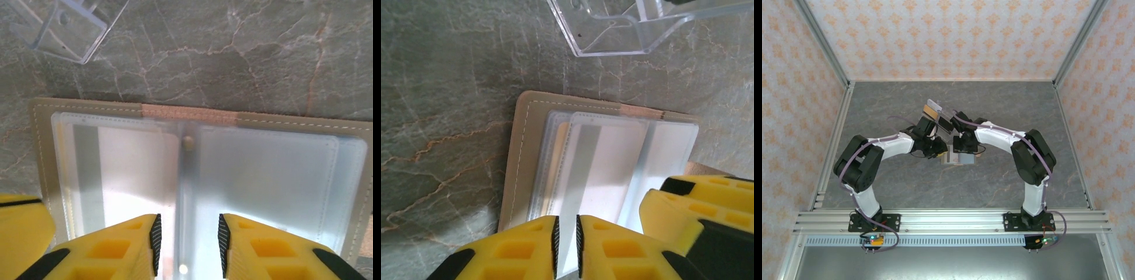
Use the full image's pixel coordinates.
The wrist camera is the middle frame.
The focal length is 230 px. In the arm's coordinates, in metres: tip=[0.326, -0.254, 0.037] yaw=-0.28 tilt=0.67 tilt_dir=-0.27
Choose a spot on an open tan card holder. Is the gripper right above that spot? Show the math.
Open tan card holder: pixel (519, 158)
Where the gripper would land: (545, 204)
Error right in the image ≈ -0.008 m
Error up in the image ≈ 0.025 m
Image right, in the arm's axes = (cos(yaw), sin(yaw)) = (cos(-0.28), sin(-0.28)) = (0.961, -0.276)
Image up, in the arm's axes = (-sin(yaw), cos(yaw)) = (0.276, 0.961)
Move = error right * image right + error up * image up = -0.008 * (0.961, -0.276) + 0.025 * (0.276, 0.961) = (-0.001, 0.026) m
Target = tip + move = (0.326, -0.254) + (-0.001, 0.026) = (0.325, -0.228) m
Length of the move = sqrt((-0.001)^2 + 0.026^2) = 0.026 m
Lined up (within 0.02 m)? 0.026 >= 0.02, so no
